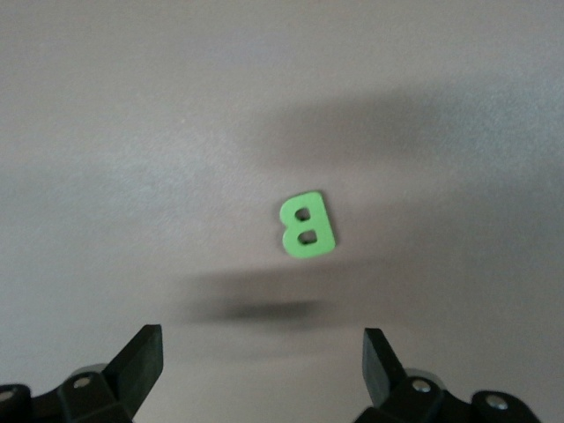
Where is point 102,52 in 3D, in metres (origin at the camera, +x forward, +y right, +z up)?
(0.168, -0.090, 0.081)

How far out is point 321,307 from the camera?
182mm

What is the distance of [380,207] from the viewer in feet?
0.56

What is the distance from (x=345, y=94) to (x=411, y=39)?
0.04 metres

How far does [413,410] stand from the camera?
0.09 m

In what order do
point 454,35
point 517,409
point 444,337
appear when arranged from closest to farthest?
point 517,409 → point 454,35 → point 444,337

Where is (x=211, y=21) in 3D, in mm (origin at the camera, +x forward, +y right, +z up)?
(162, -35, 93)

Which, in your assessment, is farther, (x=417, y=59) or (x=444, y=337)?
(x=444, y=337)

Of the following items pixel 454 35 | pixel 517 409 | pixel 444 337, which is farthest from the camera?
pixel 444 337

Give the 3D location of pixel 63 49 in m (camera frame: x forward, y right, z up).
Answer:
(0.169, -0.110, 0.083)

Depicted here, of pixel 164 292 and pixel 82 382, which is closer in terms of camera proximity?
pixel 82 382

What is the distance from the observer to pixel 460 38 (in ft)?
0.51

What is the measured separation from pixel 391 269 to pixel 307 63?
110 millimetres

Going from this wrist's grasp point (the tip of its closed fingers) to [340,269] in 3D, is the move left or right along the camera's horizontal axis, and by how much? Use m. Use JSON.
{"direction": "right", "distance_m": 0.039}

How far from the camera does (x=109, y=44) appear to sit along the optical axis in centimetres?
16.7

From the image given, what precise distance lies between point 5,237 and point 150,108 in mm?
110

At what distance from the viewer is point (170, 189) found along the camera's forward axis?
17.7 centimetres

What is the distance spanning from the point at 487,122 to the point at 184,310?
18.2 centimetres

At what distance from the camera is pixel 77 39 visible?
0.550ft

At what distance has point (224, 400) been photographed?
195 millimetres

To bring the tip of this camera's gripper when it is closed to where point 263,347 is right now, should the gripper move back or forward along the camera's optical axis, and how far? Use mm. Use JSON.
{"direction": "forward", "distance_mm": 24}

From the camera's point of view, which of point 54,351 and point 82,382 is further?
point 54,351

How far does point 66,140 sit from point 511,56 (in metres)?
0.22

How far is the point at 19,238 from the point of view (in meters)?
0.19

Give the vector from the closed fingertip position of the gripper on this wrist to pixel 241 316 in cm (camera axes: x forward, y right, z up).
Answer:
(2.2, -1.4, 0.7)

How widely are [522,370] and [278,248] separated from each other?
14.6 cm

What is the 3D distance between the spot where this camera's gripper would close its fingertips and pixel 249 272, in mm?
37
